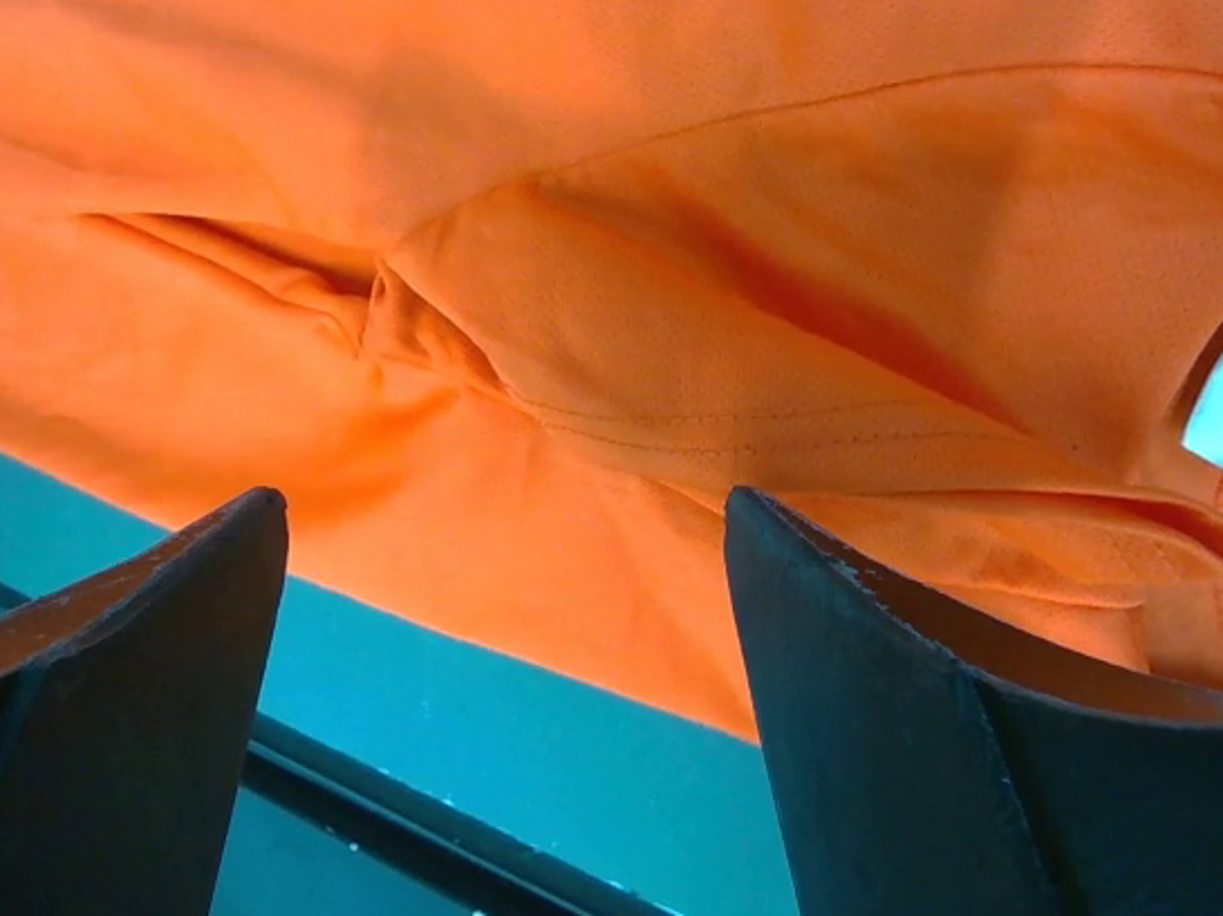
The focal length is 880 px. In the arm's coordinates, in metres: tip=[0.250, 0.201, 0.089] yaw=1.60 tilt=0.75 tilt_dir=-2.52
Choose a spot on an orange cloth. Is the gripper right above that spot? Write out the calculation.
Orange cloth: pixel (505, 200)
Where the gripper would land: (586, 443)
Gap right in the image ~ -0.028 m
Gap up in the image ~ 0.047 m
Image right, in the arm's axes = (cos(yaw), sin(yaw)) = (cos(1.60), sin(1.60)) = (-0.029, 1.000)
Image up, in the arm's axes = (-sin(yaw), cos(yaw)) = (-1.000, -0.029)
Move = gap right * image right + gap up * image up = -0.028 * (-0.029, 1.000) + 0.047 * (-1.000, -0.029) = (-0.046, -0.029) m
Goal = tip + move = (0.250, 0.201) + (-0.046, -0.029) = (0.204, 0.172) m
Distance to move = sqrt((-0.046)**2 + (-0.029)**2) = 0.054 m
Lined up (within 0.02 m)? 0.054 >= 0.02, so no
